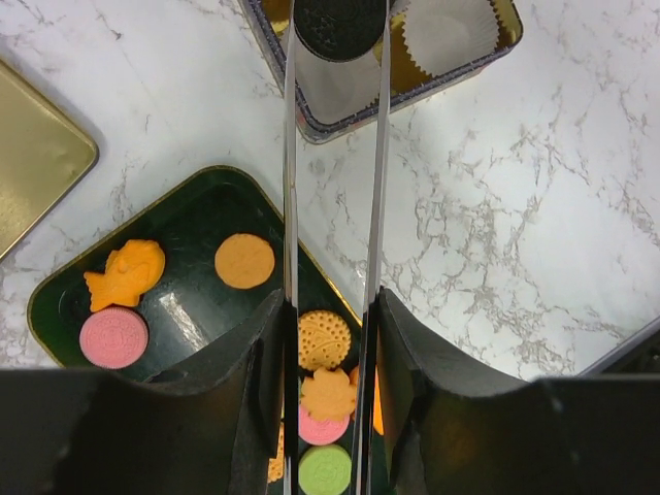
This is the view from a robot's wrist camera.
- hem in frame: false
